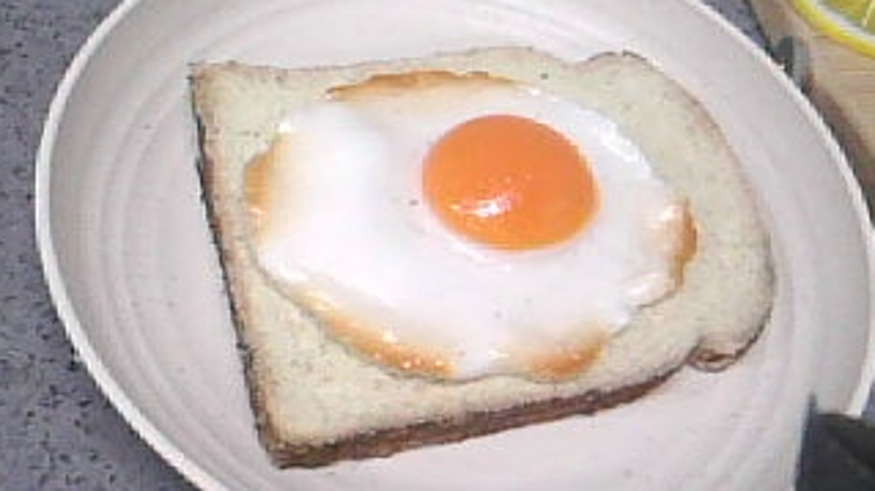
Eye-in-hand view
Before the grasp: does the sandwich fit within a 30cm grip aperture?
Yes
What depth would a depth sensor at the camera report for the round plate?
33.8cm
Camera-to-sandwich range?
30.6cm
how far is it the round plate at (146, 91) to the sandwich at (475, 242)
9.4cm
